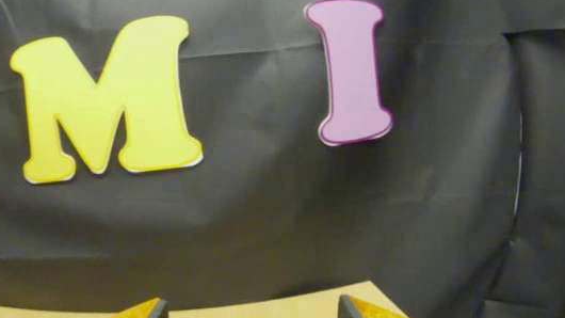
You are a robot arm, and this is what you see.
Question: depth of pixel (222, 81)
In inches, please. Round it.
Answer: 22 in

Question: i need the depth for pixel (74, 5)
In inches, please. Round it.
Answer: 19 in

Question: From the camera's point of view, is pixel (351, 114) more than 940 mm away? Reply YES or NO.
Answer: NO

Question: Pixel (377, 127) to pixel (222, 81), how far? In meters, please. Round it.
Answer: 0.31 m

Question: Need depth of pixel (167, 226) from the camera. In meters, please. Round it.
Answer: 0.58 m

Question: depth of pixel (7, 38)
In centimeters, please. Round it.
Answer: 46 cm

